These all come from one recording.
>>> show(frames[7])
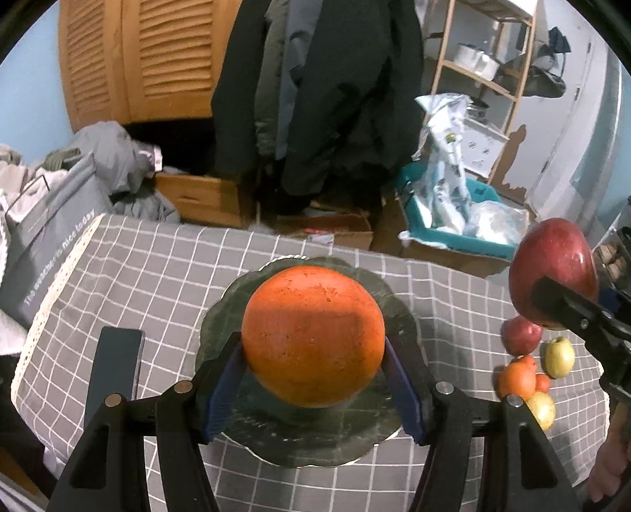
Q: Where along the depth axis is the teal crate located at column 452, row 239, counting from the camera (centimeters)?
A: 51.1 centimetres
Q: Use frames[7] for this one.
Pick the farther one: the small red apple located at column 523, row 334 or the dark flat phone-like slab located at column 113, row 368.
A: The small red apple
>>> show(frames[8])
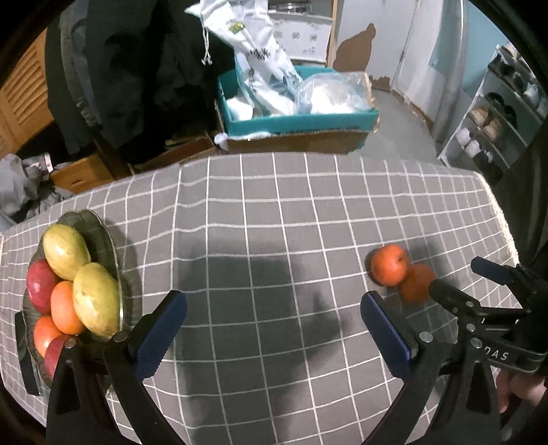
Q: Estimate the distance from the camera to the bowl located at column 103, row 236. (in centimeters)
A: 19.6 centimetres
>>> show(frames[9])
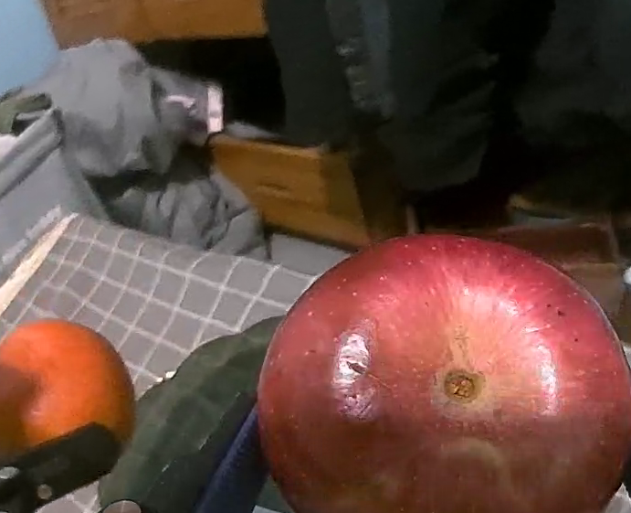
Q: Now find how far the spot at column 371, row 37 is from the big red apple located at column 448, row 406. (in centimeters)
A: 55.2 centimetres
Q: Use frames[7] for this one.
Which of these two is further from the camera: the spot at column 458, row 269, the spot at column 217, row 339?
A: The spot at column 458, row 269
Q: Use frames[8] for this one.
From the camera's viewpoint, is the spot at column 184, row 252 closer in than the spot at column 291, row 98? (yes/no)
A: Yes
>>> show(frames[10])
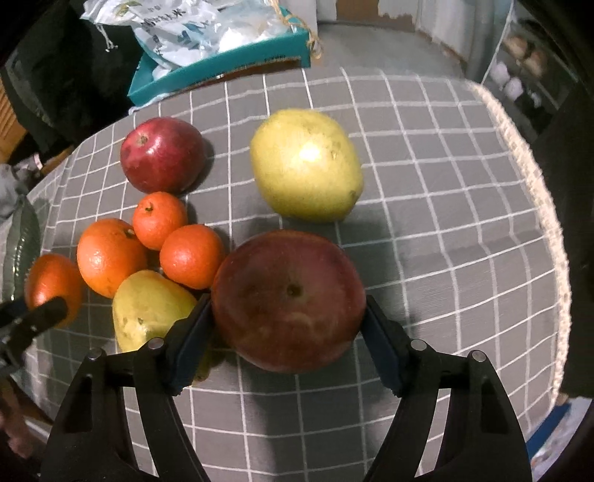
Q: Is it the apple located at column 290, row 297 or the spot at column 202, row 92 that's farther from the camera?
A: The spot at column 202, row 92
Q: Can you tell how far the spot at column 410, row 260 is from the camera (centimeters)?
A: 14.7 centimetres
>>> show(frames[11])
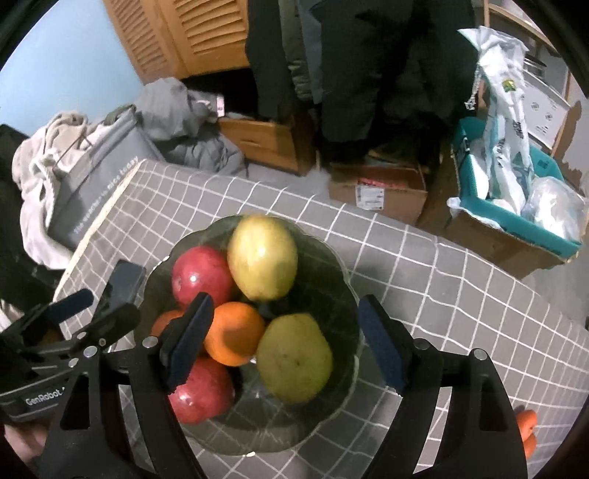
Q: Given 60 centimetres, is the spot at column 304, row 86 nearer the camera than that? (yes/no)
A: Yes
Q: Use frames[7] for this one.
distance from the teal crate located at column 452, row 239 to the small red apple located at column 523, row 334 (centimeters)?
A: 27.2 centimetres
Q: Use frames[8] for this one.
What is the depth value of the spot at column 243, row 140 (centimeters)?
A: 38.3 centimetres
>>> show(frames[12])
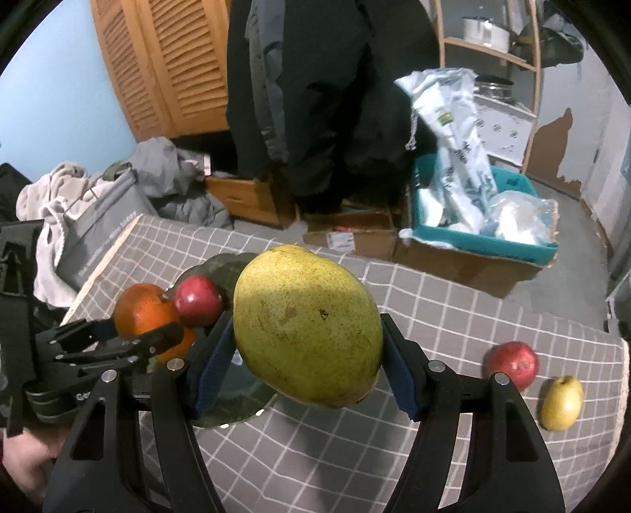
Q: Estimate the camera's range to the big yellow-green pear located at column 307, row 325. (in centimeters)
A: 8.0 centimetres
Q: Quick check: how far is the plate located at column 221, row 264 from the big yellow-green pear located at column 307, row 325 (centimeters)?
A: 31.3 centimetres
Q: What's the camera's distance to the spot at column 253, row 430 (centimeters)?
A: 22.3 centimetres
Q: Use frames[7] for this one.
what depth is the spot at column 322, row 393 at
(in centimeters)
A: 8.7 centimetres
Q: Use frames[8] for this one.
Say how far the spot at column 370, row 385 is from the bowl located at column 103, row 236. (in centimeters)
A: 34.6 centimetres
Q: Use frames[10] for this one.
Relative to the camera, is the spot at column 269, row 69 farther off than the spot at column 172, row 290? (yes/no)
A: Yes
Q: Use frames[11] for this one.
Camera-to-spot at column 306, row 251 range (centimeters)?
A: 24.7 centimetres
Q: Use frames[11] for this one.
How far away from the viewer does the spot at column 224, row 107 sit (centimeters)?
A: 76.2 centimetres
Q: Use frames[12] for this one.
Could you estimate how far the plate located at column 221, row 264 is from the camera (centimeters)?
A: 36.3 centimetres
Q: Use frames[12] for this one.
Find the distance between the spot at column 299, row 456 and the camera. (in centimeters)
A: 18.6 centimetres
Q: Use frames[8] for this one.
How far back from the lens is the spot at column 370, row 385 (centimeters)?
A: 15.5 centimetres
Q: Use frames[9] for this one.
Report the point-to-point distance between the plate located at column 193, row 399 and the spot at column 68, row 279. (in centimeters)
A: 26.9 centimetres
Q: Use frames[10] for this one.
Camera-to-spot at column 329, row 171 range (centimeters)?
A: 11.8 centimetres
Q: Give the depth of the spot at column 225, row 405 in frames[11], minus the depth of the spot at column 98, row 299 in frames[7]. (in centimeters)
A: -12.3 centimetres
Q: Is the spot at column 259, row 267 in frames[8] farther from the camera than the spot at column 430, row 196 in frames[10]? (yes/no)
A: Yes
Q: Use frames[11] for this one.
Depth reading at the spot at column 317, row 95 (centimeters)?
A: 39.0 centimetres
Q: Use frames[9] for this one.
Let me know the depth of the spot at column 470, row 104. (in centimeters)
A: 55.6 centimetres
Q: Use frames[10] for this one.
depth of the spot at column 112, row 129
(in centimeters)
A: 20.9 centimetres
